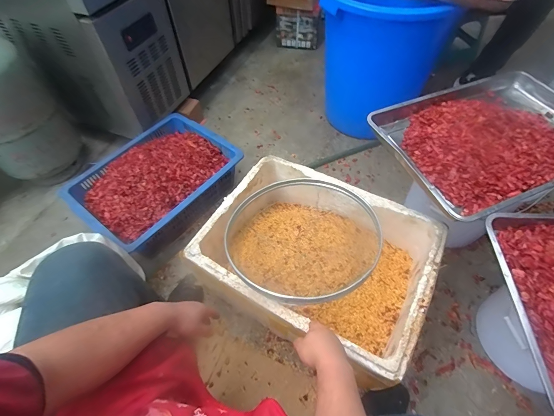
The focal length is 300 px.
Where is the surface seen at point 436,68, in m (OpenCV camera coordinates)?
(0.939, -0.816, 1.759)

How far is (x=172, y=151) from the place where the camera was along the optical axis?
1112 millimetres

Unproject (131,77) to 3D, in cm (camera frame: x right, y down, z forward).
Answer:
(-54.1, -48.2, 110.9)

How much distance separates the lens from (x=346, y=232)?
35.33 inches

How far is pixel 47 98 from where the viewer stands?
1.113 m

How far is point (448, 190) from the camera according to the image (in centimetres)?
73.0

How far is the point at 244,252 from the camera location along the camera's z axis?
36.78 inches

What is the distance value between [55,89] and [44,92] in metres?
0.036

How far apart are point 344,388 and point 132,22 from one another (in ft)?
3.947

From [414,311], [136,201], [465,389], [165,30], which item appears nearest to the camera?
[414,311]

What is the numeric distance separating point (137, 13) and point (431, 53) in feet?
3.504

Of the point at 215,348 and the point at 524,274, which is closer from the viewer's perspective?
the point at 524,274

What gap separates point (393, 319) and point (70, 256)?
0.737 meters

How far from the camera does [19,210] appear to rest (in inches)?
49.00

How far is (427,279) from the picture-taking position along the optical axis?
0.731 metres

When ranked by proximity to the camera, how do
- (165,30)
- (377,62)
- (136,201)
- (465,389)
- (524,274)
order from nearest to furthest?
(524,274), (465,389), (136,201), (165,30), (377,62)

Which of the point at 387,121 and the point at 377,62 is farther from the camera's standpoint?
the point at 377,62

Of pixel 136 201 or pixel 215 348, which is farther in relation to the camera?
pixel 136 201

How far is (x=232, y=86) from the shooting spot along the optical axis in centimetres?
169.2

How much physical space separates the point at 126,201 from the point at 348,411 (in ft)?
3.020

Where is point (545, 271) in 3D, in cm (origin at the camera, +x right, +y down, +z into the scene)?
(51.8, 12.2, 57.7)

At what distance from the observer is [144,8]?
1.041m

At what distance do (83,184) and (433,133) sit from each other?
3.895ft
